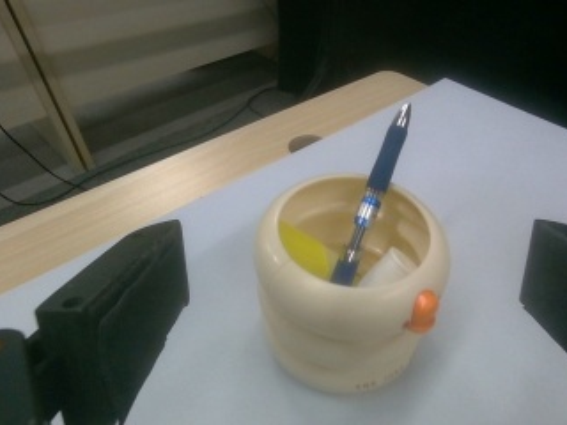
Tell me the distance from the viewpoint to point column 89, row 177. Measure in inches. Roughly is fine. About 58 inches from the camera.
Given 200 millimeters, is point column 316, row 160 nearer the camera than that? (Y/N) N
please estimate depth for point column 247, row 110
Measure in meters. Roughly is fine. 1.84 meters or so.
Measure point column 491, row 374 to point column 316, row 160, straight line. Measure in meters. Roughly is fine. 0.25 meters or so.
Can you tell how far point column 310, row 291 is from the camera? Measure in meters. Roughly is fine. Roughly 0.17 meters.
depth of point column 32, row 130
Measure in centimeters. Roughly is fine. The camera is 166 centimeters from point column 32, row 130.
